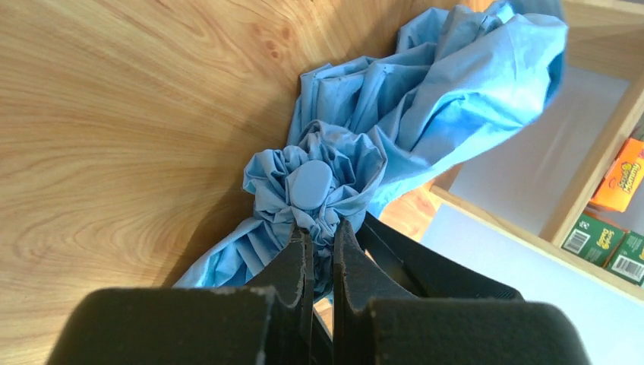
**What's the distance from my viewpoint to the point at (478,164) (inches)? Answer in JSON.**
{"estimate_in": 30.6}

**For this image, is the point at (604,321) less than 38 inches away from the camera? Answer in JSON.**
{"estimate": true}

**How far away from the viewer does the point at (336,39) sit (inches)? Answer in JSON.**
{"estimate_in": 7.4}

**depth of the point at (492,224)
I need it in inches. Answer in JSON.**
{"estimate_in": 21.7}

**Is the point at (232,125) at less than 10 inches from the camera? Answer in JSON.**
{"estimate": true}

